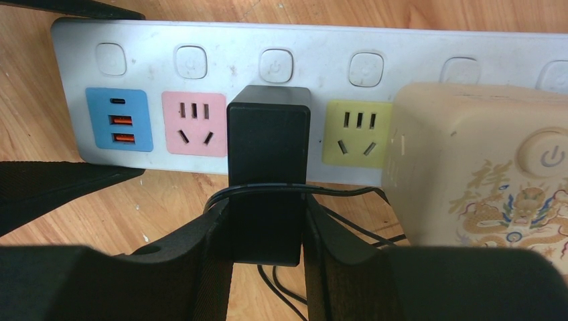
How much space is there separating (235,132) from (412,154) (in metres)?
0.07

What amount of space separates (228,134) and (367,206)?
0.389 ft

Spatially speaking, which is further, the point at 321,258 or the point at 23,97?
the point at 23,97

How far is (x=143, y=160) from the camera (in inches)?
6.36

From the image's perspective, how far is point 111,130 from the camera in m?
0.16

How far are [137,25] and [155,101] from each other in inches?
1.42

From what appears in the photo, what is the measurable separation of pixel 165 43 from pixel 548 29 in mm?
193

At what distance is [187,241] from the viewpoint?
0.08 metres

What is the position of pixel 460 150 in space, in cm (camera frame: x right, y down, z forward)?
(5.6, -0.3, 8.9)

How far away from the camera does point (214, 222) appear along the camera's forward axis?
99 millimetres

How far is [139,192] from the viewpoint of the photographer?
0.20 metres

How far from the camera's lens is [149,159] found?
0.16 m

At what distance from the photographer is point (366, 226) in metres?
0.20

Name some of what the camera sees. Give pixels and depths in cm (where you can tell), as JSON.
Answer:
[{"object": "thin black cable", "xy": [335, 190]}, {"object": "strip", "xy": [415, 57], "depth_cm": 13.1}, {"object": "yellow socket", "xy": [355, 130], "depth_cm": 14.4}, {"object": "pink socket", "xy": [194, 124], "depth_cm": 15.1}]

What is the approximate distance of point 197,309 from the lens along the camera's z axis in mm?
75

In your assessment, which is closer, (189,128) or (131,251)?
(189,128)

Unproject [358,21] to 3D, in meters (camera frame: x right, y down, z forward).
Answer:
(0.041, -0.074, 0.154)

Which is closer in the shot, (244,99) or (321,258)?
(321,258)
